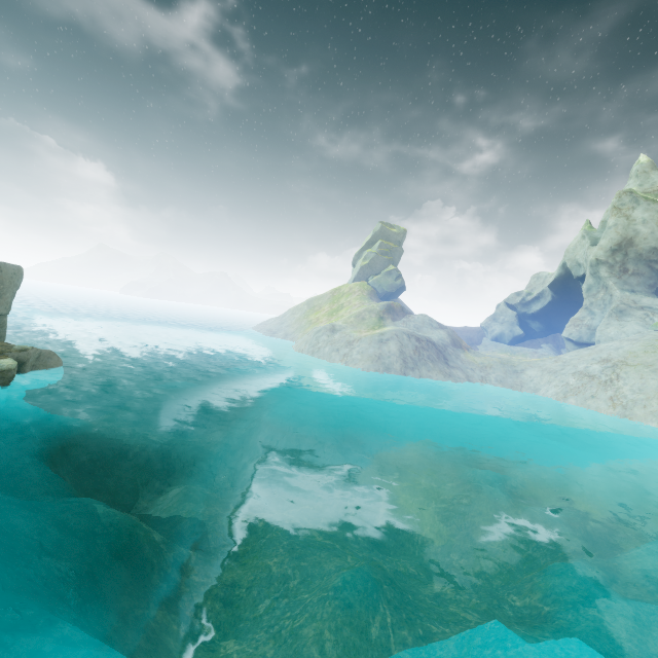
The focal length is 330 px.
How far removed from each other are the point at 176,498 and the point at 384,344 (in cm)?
2389

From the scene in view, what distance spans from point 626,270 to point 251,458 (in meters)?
50.3

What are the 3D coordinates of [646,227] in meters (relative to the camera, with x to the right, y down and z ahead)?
(40.25, -12.85, 41.75)

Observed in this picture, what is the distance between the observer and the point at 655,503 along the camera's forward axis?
20266 mm

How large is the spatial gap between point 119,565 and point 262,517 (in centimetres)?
816

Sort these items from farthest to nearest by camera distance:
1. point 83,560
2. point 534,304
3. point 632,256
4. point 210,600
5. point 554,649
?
point 534,304
point 632,256
point 210,600
point 83,560
point 554,649

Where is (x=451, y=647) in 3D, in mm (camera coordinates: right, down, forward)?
(2750, 7122, 7363)

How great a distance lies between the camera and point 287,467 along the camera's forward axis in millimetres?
23828

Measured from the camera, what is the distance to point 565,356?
120 feet

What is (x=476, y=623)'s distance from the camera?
36.7 ft

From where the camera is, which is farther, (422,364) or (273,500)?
(422,364)

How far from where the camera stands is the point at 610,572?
13875mm

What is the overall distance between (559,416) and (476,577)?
780 inches

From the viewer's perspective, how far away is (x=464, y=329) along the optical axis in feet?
217

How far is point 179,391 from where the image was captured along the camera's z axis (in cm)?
3306

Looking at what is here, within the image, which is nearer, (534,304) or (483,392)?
(483,392)

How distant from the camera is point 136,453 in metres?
22.3

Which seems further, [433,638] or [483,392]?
[483,392]

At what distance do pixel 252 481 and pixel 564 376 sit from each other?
102 feet

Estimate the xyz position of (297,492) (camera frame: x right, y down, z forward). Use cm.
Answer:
(-212, 1107, 2222)

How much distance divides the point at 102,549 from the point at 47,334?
63.2 meters

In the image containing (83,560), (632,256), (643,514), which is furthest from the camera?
(632,256)

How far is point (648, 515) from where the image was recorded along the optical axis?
765 inches
